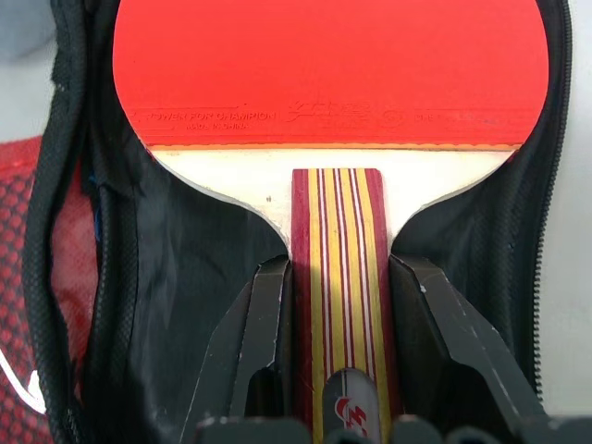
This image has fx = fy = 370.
Depth-wise, of the spot at (314,421) and the spot at (52,207), the nearer is the spot at (314,421).
Comparing how far the spot at (243,200) and the spot at (560,136) are from the camera, the farther is the spot at (560,136).
From where the picture was taken, the spot at (268,228) is about 0.12 m away.
The distance between the lens and the spot at (291,95) is 0.11 m.
The segment joining the spot at (243,200) and the spot at (52,207) has a length of 0.06 m.
The picture puts the spot at (368,129) at a depth of 0.11 m.
